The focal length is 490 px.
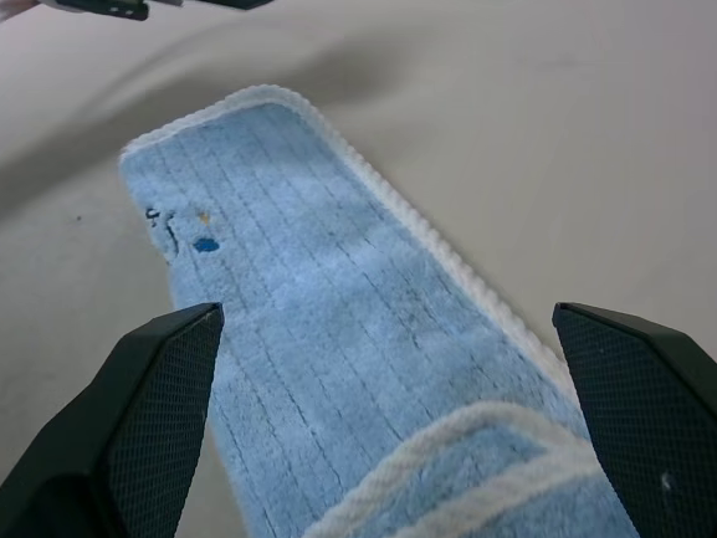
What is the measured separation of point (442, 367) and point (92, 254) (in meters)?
0.185

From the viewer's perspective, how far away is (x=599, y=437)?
0.088 metres

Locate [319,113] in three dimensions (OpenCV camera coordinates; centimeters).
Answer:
(-2.1, -8.2, 25.8)

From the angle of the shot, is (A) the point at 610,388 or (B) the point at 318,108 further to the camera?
(B) the point at 318,108

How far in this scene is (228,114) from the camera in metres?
0.266

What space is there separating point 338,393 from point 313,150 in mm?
134

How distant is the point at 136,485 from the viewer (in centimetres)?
6.1

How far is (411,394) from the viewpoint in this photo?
153mm

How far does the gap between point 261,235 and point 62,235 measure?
0.121 m

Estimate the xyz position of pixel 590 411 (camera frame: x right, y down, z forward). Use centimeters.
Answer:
(4.3, 2.7, 9.2)

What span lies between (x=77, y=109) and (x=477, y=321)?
0.316 m

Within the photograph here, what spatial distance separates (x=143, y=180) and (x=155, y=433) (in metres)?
0.213

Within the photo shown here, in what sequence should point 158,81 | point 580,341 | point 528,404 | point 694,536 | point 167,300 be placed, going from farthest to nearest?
point 158,81 → point 167,300 → point 528,404 → point 580,341 → point 694,536

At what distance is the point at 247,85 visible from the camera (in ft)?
1.005

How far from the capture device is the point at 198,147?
0.255m

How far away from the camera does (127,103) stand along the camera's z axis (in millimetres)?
321

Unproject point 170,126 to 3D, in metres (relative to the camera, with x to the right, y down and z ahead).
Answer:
(-0.103, -0.078, 0.262)

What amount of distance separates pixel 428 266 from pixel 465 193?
0.048 m

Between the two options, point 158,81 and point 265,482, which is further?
point 158,81

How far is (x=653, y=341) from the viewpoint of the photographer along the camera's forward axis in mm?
75

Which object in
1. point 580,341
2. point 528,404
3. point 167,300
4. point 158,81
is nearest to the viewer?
point 580,341

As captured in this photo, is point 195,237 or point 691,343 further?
point 195,237

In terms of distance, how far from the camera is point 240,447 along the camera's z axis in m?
0.155
